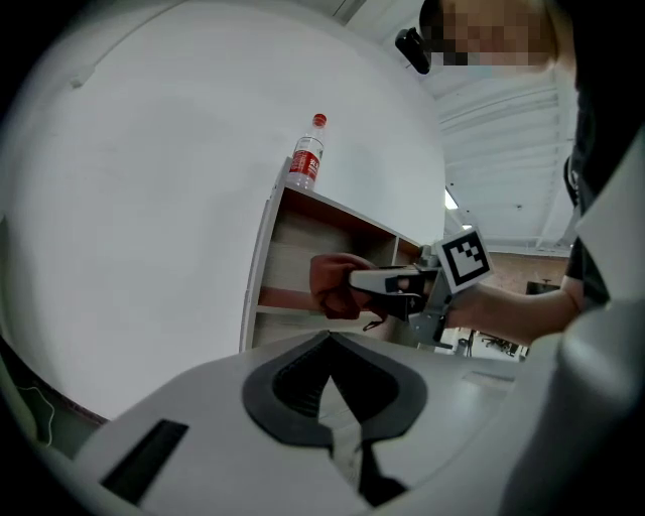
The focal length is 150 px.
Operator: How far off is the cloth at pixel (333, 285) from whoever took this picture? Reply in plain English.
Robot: From the viewpoint of this photo, the cloth at pixel (333, 285) is 23.4 centimeters away.
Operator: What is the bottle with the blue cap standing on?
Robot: The bottle's cap is red, not blue, and it is standing on top of the shelf unit.
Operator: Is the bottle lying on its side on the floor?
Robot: No, the bottle is standing on top of the shelf unit.
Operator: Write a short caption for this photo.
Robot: A person uses a hand-held gripper with a black-and-white square marker to hold a reddish-brown cloth in front of a shelf unit.
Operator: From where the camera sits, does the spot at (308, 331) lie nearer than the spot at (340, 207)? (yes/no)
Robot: No
